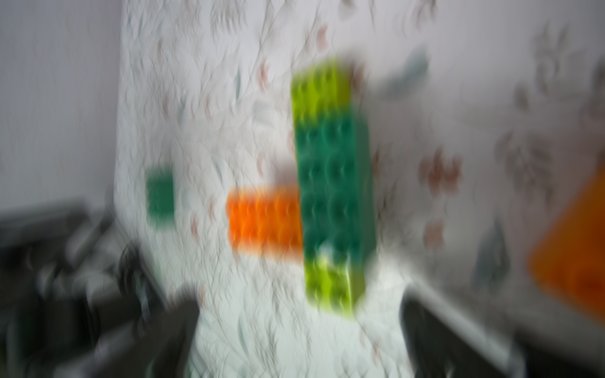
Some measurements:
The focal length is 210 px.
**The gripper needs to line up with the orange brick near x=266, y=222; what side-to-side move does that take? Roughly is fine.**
left 2 cm

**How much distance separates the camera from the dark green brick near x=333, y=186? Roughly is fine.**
approximately 10 cm

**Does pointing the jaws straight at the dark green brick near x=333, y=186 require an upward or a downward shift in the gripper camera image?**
up

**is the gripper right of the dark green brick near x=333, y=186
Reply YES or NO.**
NO

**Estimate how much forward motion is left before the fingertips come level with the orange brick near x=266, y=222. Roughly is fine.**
approximately 5 cm

